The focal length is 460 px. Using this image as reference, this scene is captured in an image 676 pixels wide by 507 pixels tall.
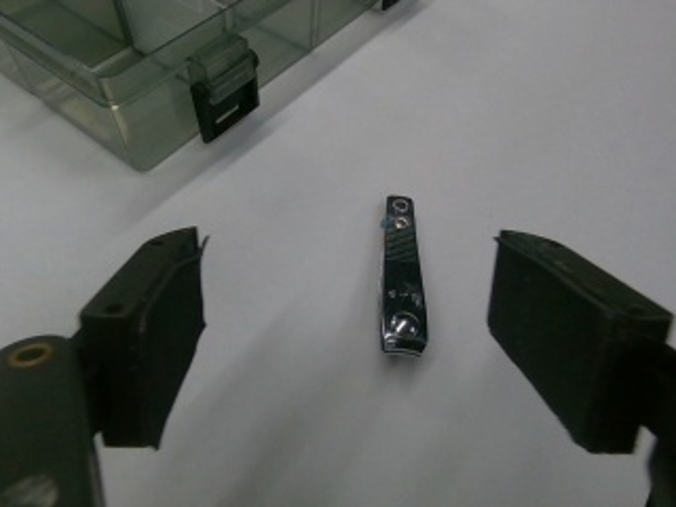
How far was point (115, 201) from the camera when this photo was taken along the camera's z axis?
150mm

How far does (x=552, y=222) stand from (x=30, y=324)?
0.168 meters

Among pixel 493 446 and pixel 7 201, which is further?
pixel 7 201

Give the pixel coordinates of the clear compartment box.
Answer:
(159, 64)

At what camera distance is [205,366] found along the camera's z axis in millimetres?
123

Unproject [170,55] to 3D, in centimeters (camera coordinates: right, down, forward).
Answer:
(-5.0, -5.9, 13.3)

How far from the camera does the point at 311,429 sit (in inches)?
4.63

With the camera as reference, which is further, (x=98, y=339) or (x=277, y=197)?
(x=277, y=197)

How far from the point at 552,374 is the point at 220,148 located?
0.131 meters

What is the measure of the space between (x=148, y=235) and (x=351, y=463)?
0.302ft

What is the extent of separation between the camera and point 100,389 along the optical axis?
6.5 cm

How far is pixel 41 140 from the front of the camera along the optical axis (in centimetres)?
16.3

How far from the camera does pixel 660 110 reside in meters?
0.199

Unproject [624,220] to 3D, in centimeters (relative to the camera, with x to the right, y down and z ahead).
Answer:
(9.8, -1.1, 16.5)

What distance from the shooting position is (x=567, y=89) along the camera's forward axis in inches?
7.97

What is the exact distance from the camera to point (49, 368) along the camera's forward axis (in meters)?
0.058

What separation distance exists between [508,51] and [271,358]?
17.7 cm

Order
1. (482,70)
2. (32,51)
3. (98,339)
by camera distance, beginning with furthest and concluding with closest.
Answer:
1. (482,70)
2. (32,51)
3. (98,339)
